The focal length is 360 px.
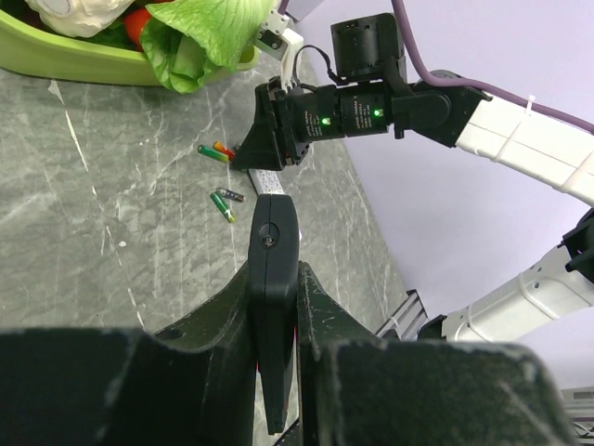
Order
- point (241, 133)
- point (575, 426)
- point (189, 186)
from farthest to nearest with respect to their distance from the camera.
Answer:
1. point (575, 426)
2. point (241, 133)
3. point (189, 186)

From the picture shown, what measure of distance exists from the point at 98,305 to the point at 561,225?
75.7 cm

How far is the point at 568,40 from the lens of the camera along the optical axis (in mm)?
621

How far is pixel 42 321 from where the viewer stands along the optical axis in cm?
27.2

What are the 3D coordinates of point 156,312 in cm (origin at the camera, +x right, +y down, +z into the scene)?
(-13.3, 8.3, 34.5)

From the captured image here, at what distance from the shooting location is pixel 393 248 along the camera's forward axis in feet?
2.800

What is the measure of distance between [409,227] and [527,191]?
0.240m

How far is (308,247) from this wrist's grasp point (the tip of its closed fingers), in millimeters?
429

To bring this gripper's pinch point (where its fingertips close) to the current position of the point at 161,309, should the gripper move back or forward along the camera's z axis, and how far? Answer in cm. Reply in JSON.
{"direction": "forward", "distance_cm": 20.2}

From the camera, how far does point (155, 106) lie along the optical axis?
1.421 feet

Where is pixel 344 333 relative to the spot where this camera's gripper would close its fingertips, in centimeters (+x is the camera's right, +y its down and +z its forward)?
(1.6, 0.6, -7.1)

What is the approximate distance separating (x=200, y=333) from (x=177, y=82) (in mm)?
330

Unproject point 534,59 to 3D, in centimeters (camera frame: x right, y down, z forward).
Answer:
(43.2, -29.9, 65.1)

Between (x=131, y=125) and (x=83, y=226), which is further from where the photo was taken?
(x=131, y=125)

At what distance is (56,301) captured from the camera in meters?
0.285

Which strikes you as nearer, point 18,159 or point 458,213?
point 18,159

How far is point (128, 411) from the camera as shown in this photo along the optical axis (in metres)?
0.036

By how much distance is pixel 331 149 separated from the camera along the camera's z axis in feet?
2.533

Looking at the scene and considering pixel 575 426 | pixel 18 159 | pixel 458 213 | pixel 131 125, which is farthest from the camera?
pixel 458 213

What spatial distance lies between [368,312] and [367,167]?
355 mm

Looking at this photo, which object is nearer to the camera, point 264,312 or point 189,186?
point 264,312

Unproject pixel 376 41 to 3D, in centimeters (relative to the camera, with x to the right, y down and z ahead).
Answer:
(8.0, -18.4, 36.1)

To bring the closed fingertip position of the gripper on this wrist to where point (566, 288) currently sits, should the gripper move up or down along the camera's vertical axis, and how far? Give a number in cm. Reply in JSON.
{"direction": "down", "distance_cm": 5.2}

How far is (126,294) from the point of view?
12.99 inches

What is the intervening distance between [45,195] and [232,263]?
205 millimetres

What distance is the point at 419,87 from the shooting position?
35.8cm

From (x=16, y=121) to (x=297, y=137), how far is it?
0.886 ft
